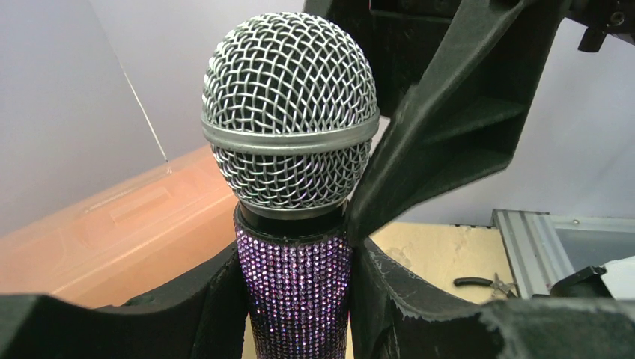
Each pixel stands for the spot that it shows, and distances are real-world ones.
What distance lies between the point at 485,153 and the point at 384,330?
8.7 centimetres

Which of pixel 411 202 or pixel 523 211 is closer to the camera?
pixel 411 202

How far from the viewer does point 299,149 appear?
0.07 meters

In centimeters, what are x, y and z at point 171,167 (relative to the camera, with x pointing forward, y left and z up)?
(54.1, 25.4, 2.6)

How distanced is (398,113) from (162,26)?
636mm

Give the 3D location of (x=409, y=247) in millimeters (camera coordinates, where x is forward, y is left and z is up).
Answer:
(606, -164, -123)

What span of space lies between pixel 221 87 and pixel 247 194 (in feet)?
0.09

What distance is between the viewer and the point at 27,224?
494 millimetres

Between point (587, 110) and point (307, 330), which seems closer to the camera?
point (307, 330)

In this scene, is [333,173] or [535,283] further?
[535,283]

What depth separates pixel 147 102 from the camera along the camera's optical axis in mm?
691

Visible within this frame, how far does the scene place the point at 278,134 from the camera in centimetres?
7.0

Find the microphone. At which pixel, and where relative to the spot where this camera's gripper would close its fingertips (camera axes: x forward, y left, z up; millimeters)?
(287, 126), offset (-77, 0, 37)

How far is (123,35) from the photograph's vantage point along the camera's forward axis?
0.61m

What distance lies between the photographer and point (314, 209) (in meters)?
0.09

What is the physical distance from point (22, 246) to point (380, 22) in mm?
523

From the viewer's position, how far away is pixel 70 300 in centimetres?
36.0

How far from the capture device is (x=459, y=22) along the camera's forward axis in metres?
0.09
